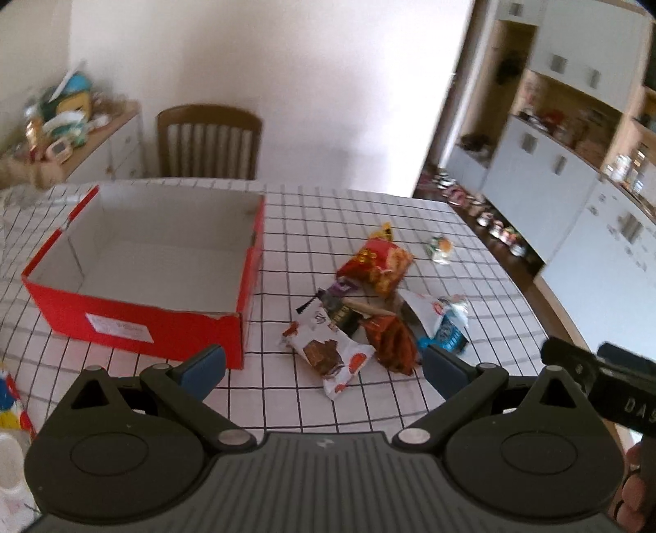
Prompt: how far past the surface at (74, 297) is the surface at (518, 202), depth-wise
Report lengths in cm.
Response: approx. 176.5 centimetres

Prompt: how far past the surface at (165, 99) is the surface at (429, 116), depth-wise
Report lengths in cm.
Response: approx. 24.1 centimetres

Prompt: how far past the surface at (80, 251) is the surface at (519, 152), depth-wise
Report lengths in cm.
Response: approx. 156.9 centimetres

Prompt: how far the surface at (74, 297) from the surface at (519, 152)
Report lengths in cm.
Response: approx. 261.0 centimetres

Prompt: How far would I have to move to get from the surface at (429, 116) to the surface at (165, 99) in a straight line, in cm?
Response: approx. 109.7 centimetres

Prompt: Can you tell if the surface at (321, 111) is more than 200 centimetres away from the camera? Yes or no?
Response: no

